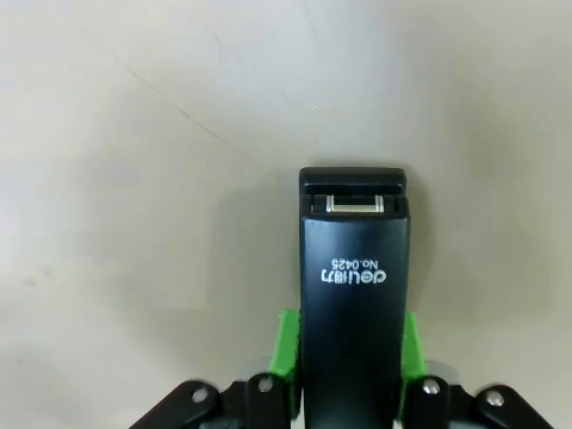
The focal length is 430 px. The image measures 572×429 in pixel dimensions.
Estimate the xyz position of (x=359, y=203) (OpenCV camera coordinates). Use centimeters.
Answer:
(1.9, -0.3, 11.1)

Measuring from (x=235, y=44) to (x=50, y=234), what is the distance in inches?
5.14

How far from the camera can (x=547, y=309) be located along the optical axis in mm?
154

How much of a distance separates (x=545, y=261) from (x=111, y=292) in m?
0.194

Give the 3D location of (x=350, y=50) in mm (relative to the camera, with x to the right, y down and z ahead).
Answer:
(20, -52, 129)

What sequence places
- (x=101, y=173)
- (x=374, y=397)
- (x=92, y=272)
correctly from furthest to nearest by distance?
(x=92, y=272) > (x=101, y=173) > (x=374, y=397)

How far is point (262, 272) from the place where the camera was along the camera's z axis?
0.172 metres

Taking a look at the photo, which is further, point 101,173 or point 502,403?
point 101,173

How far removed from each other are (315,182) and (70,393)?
9.58 inches

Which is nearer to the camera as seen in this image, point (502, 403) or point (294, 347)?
point (502, 403)

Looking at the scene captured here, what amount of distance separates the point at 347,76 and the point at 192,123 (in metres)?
0.057

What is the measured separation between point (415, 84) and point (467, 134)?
25mm

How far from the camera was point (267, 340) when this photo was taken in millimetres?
188

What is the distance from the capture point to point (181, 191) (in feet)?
0.537

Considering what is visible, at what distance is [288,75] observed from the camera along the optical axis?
136 mm

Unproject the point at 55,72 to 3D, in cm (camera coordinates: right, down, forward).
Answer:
(-9.5, -5.7, 15.2)

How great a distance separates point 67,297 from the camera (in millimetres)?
206

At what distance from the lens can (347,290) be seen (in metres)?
0.108

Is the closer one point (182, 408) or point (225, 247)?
point (182, 408)

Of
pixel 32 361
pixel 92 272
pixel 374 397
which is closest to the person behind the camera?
pixel 374 397

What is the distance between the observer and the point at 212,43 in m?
0.136

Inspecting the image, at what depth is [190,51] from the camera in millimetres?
139

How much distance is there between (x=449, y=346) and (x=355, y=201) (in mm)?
100
